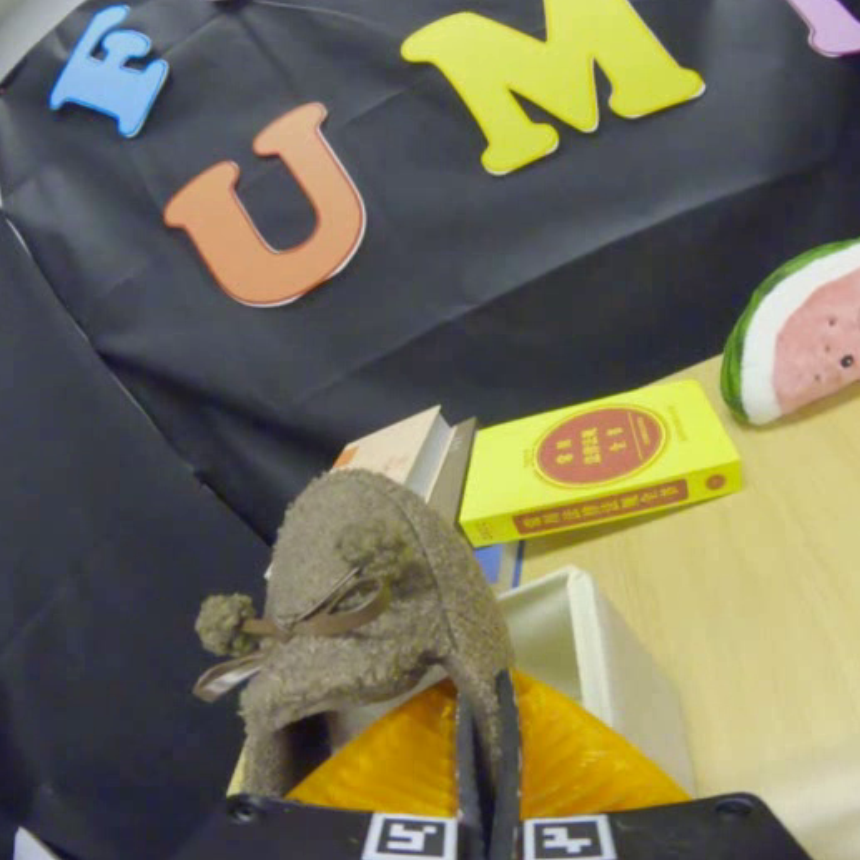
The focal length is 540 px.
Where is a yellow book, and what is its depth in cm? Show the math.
Location: (601, 461)
Endpoints: (465, 495), (726, 431)
Size in the image = √((726 - 465)² + (495 - 431)²) = 269 px
Physical size ≈ 26.3 cm
Depth = focal length × physical size / size in the image = 540 × 26.3 / 269 = 52.8 cm
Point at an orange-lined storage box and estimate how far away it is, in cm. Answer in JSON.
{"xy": [593, 661], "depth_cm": 20.1}
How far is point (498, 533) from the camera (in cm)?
49.9
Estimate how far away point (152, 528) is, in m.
0.810
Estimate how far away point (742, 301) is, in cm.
74.8
